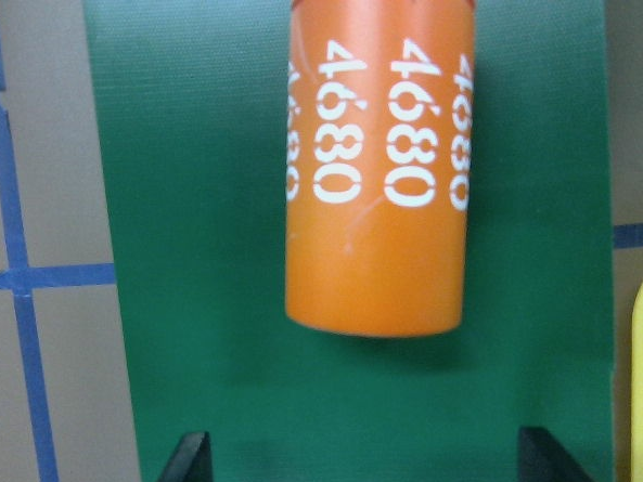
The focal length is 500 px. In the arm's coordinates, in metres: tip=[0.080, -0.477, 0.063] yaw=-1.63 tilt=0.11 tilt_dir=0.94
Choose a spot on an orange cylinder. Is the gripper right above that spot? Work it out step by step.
Orange cylinder: pixel (381, 69)
Spot straight below the gripper: (361, 441)
Error right in the picture ≈ 0.007 m
Error up in the picture ≈ 0.102 m
Picture right, in the arm's axes = (cos(yaw), sin(yaw)) = (cos(-1.63), sin(-1.63)) = (-0.059, -0.998)
Picture up, in the arm's axes = (-sin(yaw), cos(yaw)) = (0.998, -0.059)
Move = error right × picture right + error up × picture up = 0.007 × (-0.059, -0.998) + 0.102 × (0.998, -0.059) = (0.101, -0.013) m
Goal = tip + move = (0.080, -0.477) + (0.101, -0.013) = (0.181, -0.490) m
Length of the move = √(0.101² + (-0.013)²) = 0.102 m
Lined up (within 0.02 m)? 0.102 ≥ 0.02, so no
